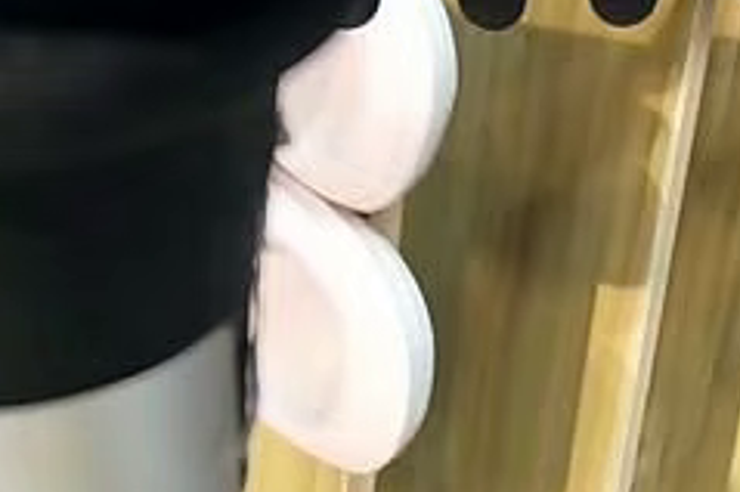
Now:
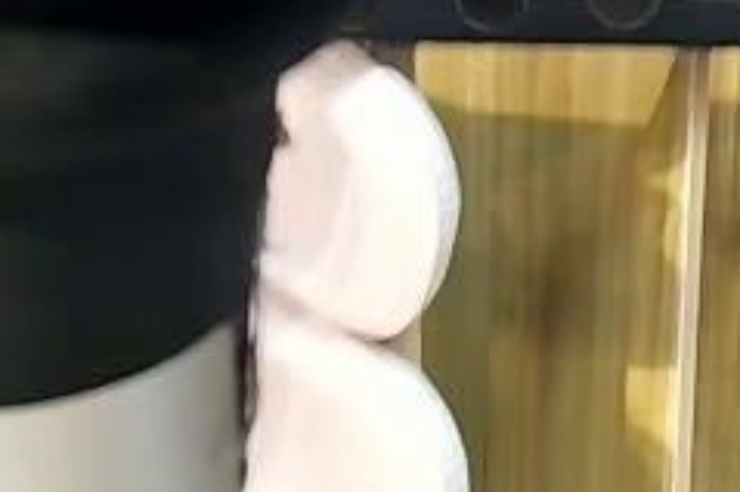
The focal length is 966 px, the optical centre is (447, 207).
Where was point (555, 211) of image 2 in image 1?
[547, 124]
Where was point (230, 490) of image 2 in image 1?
on the gripper
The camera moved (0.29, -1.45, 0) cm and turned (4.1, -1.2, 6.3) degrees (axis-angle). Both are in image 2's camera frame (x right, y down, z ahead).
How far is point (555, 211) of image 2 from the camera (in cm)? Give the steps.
Match in image 1: (547, 124)
Lens distortion: small
Without the rotation = (547, 124) rotated by (-4.1, 1.2, -6.3) degrees = (561, 182)
Shift in y = 182 - 211 = -29 px
Pixels from centre = 182 - 207 = -25 px
Depth = (focal length * move down - pixels from centre * move ahead) / shift = (966 * (-1.45) - (-25) * 0) / (-29) = (-1400.7 - 0) / (-29) = -1400.7 / (-29) = 48.3 cm
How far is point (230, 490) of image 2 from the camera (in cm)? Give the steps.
Match in image 1: it moves with the camera, so can't triangulate
Estimated depth: about 7.2 cm
